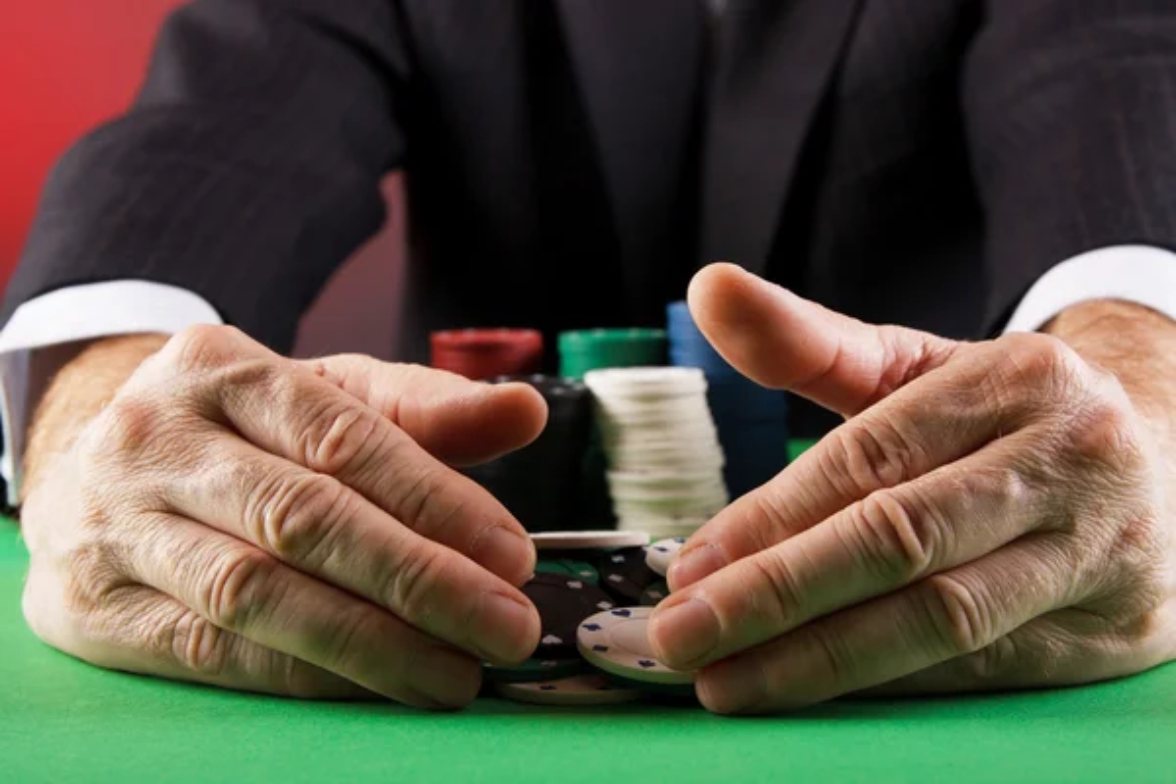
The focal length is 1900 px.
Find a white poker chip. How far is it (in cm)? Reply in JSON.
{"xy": [571, 692], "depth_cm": 44.5}
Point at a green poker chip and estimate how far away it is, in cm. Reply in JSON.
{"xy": [610, 349], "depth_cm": 71.5}
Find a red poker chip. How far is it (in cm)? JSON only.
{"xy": [487, 351], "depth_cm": 71.4}
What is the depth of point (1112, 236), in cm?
61.3
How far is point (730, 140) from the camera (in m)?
0.777
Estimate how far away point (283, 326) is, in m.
0.695
